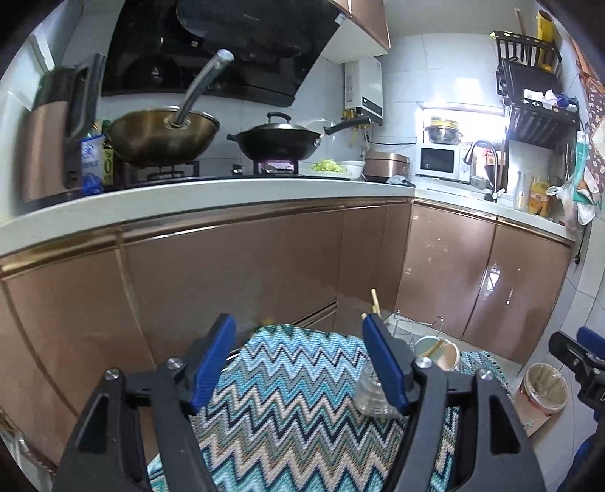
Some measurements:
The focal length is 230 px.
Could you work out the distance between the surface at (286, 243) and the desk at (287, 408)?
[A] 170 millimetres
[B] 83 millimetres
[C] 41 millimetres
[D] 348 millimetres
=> [D]
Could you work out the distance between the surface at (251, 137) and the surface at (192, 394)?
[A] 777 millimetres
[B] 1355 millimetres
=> [A]
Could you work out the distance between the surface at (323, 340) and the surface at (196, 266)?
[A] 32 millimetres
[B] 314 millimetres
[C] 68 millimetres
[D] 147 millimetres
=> [B]
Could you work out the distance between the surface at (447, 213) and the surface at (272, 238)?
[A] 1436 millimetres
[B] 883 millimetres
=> [B]
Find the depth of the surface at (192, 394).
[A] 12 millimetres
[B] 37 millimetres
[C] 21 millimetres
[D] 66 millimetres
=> [D]
